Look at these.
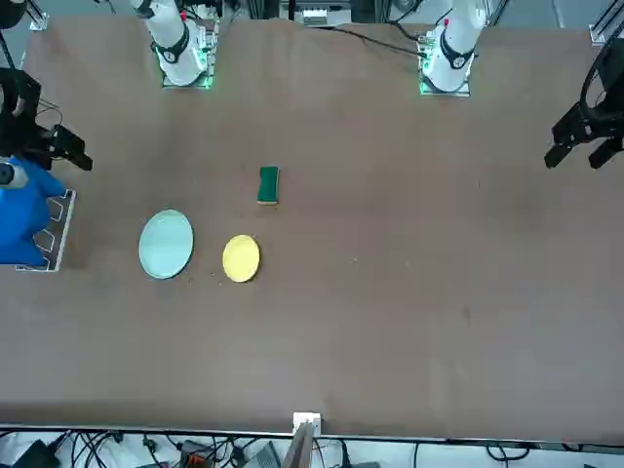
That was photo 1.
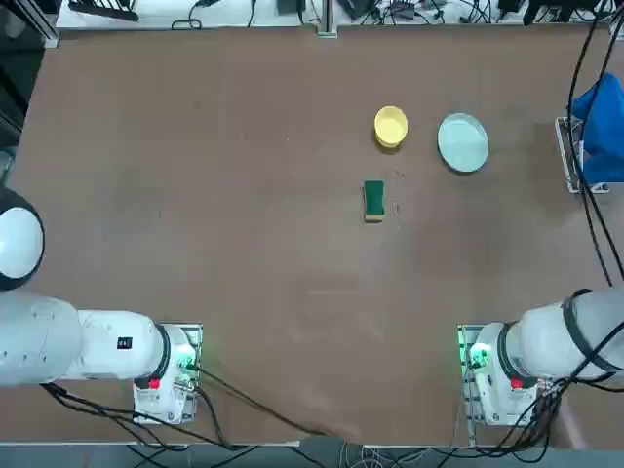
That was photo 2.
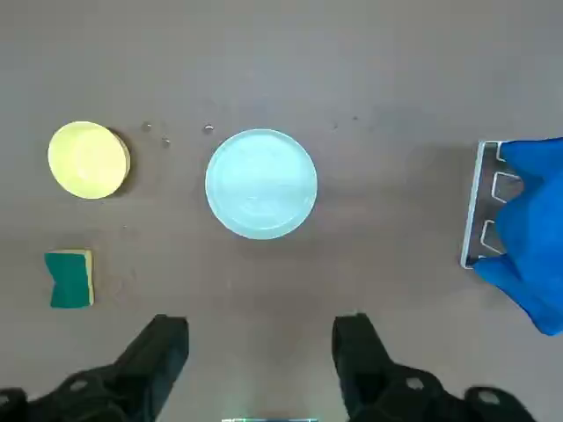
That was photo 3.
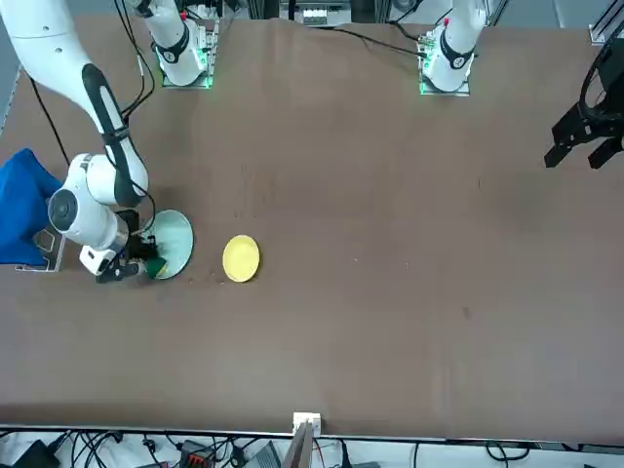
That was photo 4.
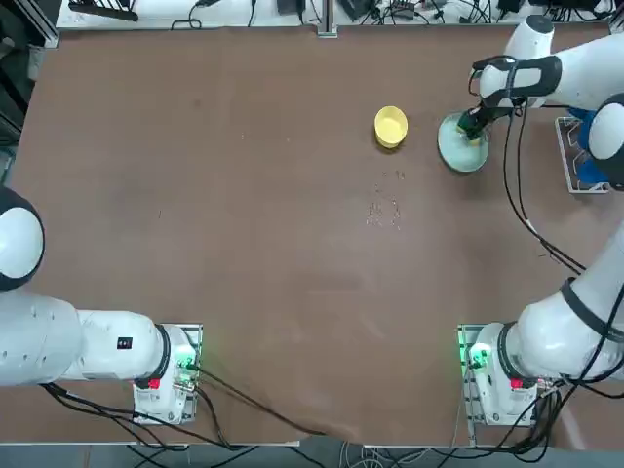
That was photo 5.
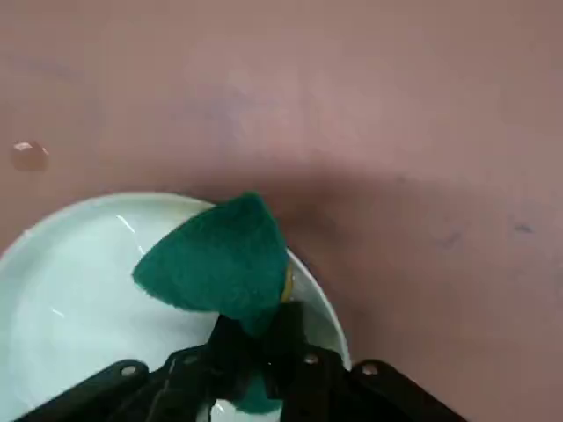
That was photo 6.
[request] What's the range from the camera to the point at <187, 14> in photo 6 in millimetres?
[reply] 150mm.
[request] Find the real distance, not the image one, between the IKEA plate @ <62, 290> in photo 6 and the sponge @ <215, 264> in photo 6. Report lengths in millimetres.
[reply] 101mm.
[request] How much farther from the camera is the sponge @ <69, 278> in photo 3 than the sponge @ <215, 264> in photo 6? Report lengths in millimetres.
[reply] 458mm.
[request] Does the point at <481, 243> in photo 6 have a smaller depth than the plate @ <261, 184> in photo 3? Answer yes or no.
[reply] Yes.
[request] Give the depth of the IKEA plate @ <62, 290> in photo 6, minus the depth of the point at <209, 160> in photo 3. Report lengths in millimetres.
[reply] -395mm.
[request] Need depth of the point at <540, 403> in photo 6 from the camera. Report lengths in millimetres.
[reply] 171mm.
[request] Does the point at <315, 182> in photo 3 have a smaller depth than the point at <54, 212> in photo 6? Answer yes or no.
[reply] No.
